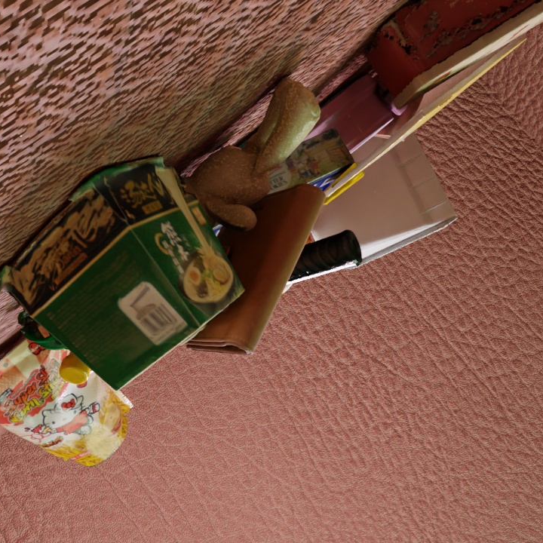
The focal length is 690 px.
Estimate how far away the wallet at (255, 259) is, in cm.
52.4
